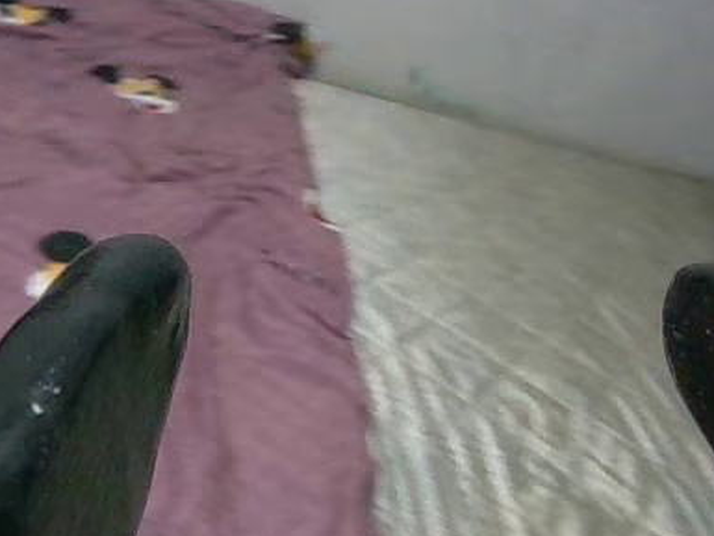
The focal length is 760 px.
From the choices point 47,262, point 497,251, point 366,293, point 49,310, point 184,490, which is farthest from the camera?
point 497,251

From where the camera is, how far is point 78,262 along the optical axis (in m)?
0.087

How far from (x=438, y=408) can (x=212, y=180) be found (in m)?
0.400

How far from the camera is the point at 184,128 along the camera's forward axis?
100.8 cm

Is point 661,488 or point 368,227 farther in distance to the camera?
point 368,227

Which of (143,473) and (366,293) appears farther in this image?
(366,293)

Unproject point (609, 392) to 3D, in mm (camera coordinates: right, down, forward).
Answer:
(284, 140, 846)

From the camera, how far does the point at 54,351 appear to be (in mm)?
67

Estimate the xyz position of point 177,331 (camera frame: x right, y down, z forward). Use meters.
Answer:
(-0.023, 0.008, 0.096)

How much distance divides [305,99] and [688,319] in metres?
1.271

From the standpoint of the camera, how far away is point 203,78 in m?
1.163

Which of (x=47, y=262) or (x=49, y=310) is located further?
(x=47, y=262)

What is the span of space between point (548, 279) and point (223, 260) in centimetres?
47.2

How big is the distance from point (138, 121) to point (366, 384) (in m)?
0.493

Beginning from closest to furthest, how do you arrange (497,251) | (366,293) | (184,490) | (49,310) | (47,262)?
(49,310) → (184,490) → (47,262) → (366,293) → (497,251)

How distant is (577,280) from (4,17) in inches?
35.44

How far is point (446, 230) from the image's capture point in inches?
41.78

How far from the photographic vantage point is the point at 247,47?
1.299 meters

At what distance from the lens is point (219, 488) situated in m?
0.542

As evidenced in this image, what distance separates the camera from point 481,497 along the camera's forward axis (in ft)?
2.133

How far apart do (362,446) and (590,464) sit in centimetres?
26.0

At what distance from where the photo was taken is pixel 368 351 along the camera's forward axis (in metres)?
0.770

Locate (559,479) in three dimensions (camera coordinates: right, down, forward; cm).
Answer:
(18.7, 19.5, 69.8)
